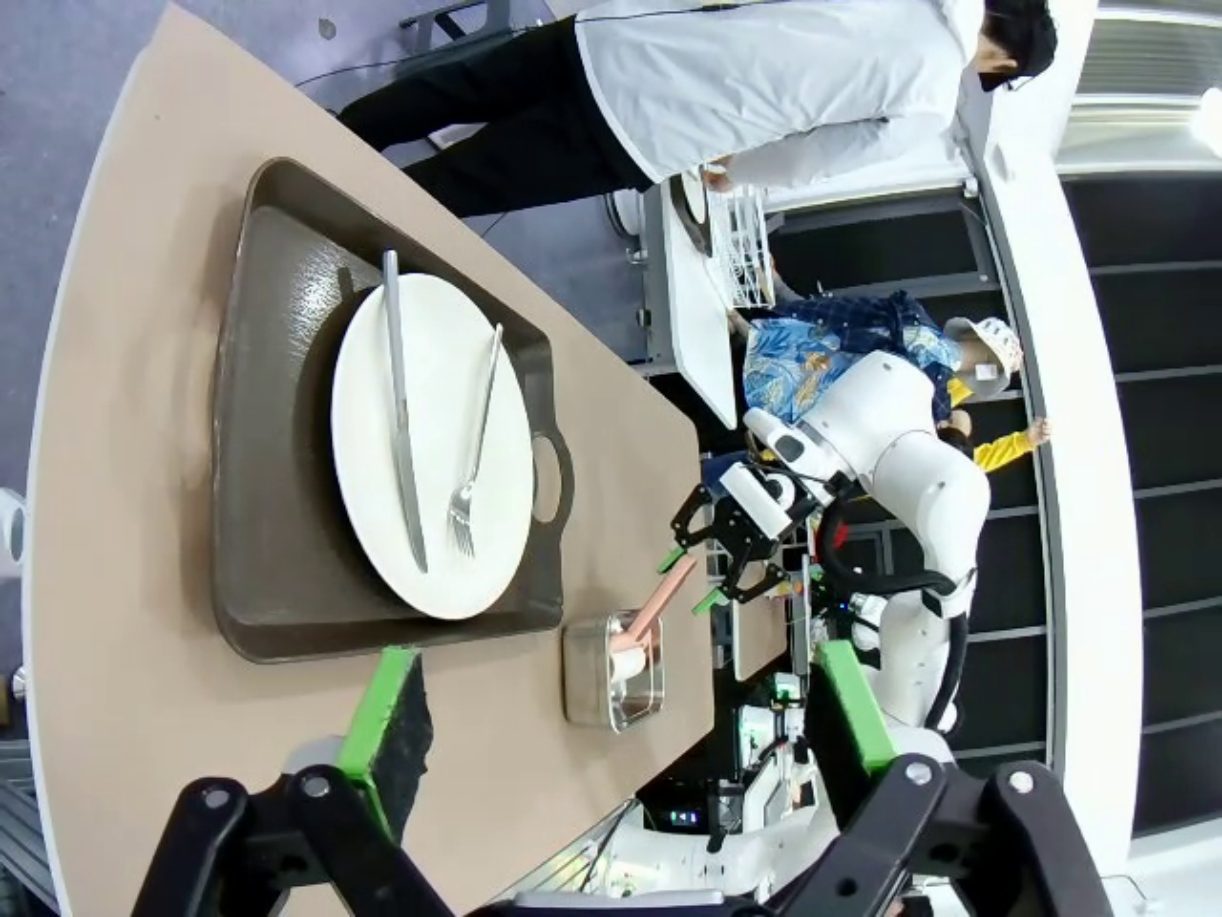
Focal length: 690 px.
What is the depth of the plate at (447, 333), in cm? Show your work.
Actual size: about 25.1 cm
Opposite edges: (416, 274), (447, 618)
Size in the image = sqrt((447 - 416)^2 + (618 - 274)^2) = 345 px
Depth = focal length * actual size / size in the image = 690 * 25.1 / 345 = 50.2 cm
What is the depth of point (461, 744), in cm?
50.5
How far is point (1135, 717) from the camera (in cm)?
327.2
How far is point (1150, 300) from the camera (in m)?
3.556
